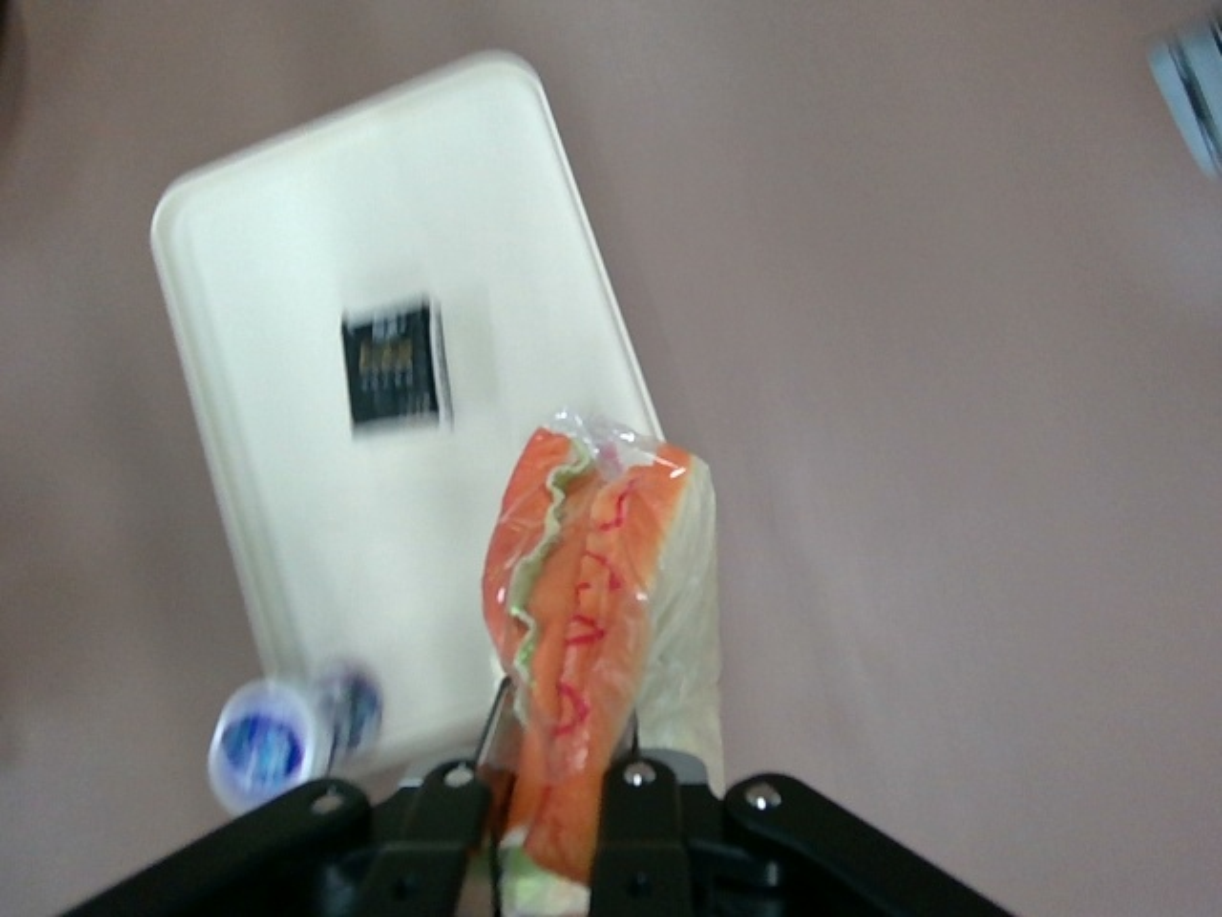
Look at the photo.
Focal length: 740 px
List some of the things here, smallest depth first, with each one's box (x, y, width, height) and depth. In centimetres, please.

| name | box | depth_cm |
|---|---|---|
| small black packet | [342, 300, 109, 128] | 41.7 |
| white plastic tray | [151, 55, 510, 711] | 44.9 |

